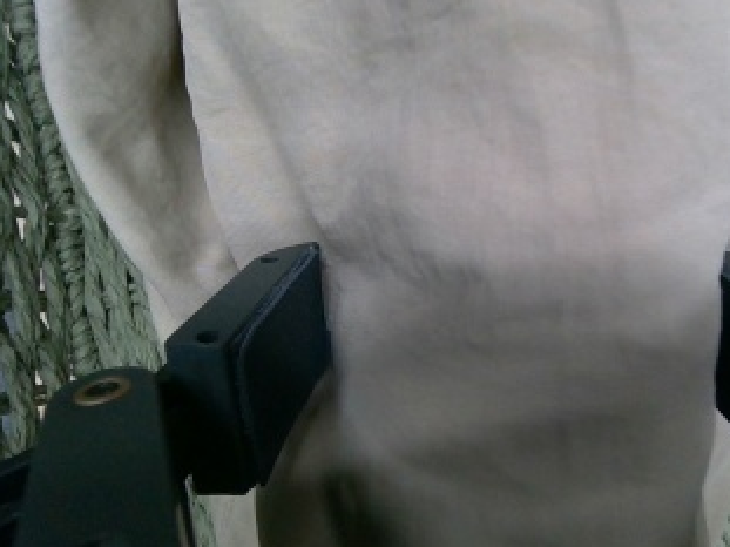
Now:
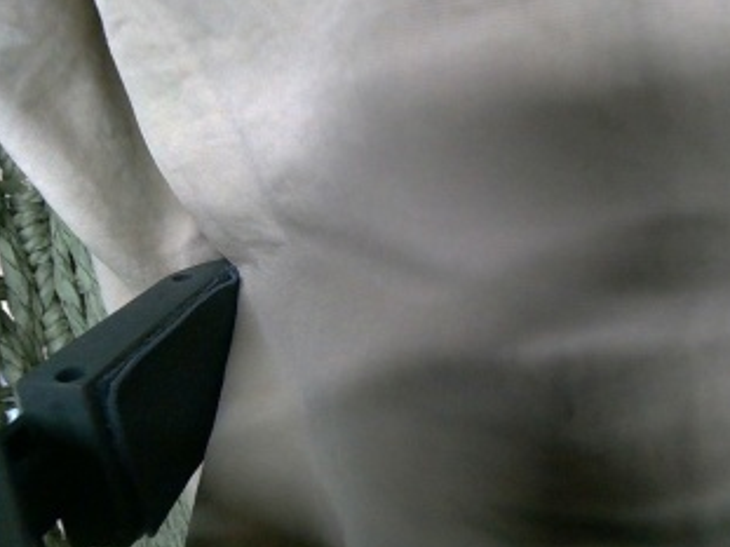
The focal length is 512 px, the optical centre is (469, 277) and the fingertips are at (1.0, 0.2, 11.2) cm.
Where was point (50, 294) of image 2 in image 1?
[79, 308]
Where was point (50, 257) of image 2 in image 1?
[82, 276]
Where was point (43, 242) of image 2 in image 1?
[77, 264]
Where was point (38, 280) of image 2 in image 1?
[70, 296]
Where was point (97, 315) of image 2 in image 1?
[119, 327]
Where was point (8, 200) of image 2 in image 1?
[51, 227]
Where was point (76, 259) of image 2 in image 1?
[105, 279]
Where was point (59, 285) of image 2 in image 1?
[88, 300]
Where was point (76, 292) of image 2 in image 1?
[102, 307]
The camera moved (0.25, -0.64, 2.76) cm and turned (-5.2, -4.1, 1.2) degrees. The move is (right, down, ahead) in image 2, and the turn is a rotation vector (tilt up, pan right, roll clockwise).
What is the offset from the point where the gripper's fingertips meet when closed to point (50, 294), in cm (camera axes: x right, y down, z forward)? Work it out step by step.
Match in image 1: (79, 308)
Lens distortion: small
Corrected for the turn = (79, 308) rotated by (5.2, 4.1, -1.2) degrees = (135, 268)
Parallax in x = 135 - 50 = 85 px
Pixels from centre = 135 - 469 = -334 px
Depth = (focal length * move right - pixels from centre * move ahead) / parallax = (512 * 0.25 - (-334) * 2.76) / 85 = (128 - (-921.84)) / 85 = 1049.84 / 85 = 12.4 cm
Right of the camera: about -10.3 cm
Down from the camera: about 0.4 cm
From the fingertips = (right, down, depth) - fingertips = (-10.3, 0.4, 12.4) - (1.0, 0.2, 11.2) = (-11.3, 0.2, 1.2) cm
Would the fingertips close on that exact spot? no
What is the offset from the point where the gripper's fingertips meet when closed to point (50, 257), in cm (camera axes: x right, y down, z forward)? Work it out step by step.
Match in image 1: (82, 276)
Lens distortion: small
Corrected for the turn = (82, 276) rotated by (5.2, 4.1, -1.2) degrees = (135, 238)
Parallax in x = 135 - 50 = 85 px
Pixels from centre = 135 - 469 = -334 px
Depth = (focal length * move right - pixels from centre * move ahead) / parallax = (512 * 0.25 - (-334) * 2.76) / 85 = (128 - (-921.84)) / 85 = 1049.84 / 85 = 12.4 cm
Right of the camera: about -10.3 cm
Down from the camera: about -0.5 cm
From the fingertips = (right, down, depth) - fingertips = (-10.3, -0.5, 12.4) - (1.0, 0.2, 11.2) = (-11.3, -0.7, 1.2) cm
Would the fingertips close on that exact spot? no
